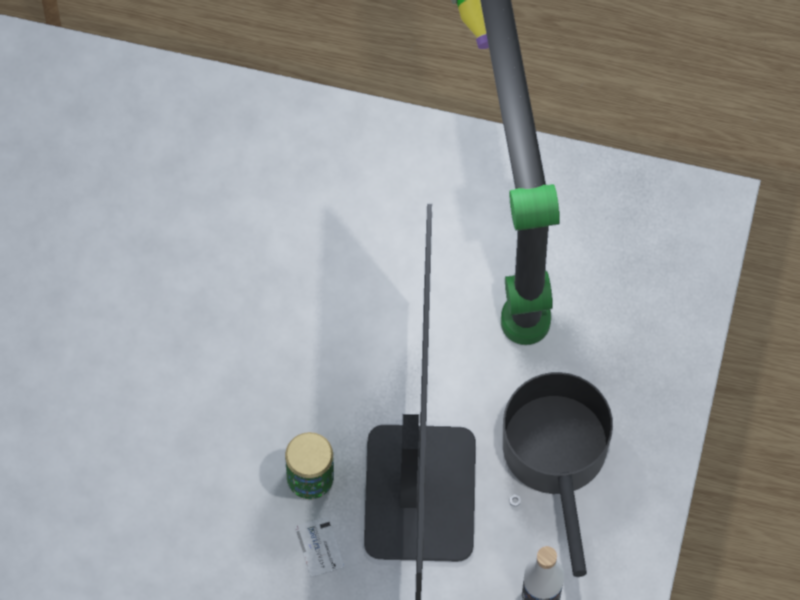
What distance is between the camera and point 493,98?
21.606ft

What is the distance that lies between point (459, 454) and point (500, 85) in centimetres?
59.8

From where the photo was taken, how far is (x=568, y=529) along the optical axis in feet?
17.29

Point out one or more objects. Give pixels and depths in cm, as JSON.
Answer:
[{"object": "monitor", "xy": [402, 478], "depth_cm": 525.9}, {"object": "pot", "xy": [558, 442], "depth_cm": 543.5}]

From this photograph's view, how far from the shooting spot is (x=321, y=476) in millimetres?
5312

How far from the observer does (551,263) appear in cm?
555.4

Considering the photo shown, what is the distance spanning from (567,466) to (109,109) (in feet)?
3.14

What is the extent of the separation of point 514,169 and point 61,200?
83.3cm

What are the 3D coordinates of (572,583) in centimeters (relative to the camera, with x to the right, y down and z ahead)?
(26.5, 43.6, 535.2)

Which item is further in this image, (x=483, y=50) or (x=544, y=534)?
(x=483, y=50)

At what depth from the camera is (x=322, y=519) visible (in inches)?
212.10

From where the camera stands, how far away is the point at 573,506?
208.28 inches

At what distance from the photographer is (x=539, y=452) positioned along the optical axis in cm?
542.8

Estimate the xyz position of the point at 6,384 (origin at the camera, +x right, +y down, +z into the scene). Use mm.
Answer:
(-618, 133, 5469)

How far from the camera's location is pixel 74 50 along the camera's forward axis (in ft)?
18.67

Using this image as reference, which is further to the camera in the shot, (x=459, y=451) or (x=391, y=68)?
(x=391, y=68)

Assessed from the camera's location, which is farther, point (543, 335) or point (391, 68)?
point (391, 68)

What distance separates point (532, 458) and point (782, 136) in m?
1.36
